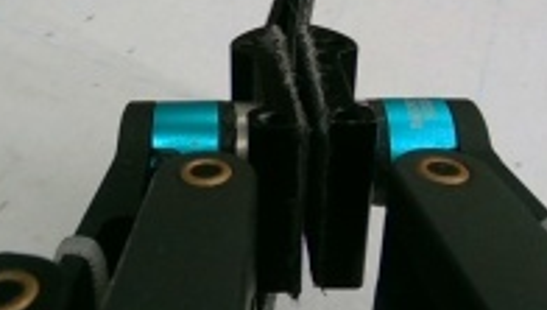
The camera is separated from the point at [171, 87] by 24.9 cm.
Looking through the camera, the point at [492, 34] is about 29.0 cm away.
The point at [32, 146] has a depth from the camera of 22.5 cm.
